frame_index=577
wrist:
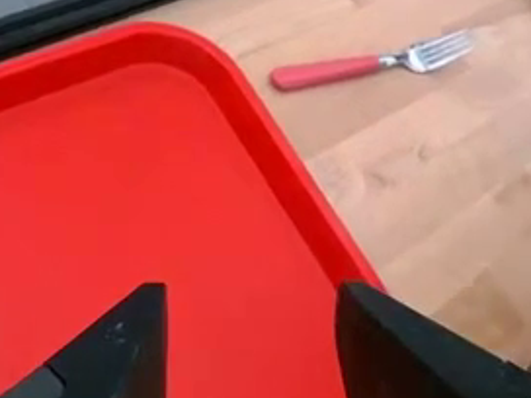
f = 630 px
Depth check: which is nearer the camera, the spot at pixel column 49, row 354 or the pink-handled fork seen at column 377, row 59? The spot at pixel column 49, row 354, I think.
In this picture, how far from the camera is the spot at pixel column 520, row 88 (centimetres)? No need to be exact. The spot at pixel column 520, row 88 sits about 60 cm away.
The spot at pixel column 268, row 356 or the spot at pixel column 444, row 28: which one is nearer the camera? Looks like the spot at pixel column 268, row 356.
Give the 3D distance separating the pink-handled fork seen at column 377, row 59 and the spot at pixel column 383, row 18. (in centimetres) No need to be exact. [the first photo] Looks like 5 cm.
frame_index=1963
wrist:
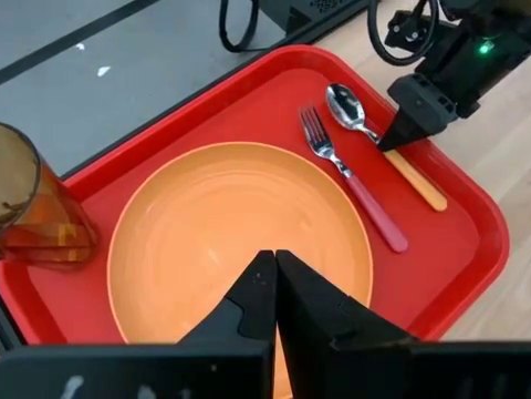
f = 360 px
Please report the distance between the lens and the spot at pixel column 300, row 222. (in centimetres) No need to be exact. About 38 cm from the camera.
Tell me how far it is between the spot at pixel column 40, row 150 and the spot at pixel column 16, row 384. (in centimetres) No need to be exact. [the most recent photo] Approximately 156 cm.
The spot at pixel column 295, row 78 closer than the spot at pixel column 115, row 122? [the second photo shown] yes
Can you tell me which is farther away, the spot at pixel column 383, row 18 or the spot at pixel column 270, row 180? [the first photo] Looks like the spot at pixel column 383, row 18.
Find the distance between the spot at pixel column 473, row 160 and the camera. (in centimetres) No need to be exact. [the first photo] Somewhere near 54 cm.
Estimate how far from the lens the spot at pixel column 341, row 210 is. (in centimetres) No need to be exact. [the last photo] About 37 cm.
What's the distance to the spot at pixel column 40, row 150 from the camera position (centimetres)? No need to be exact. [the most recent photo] Roughly 133 cm from the viewpoint.
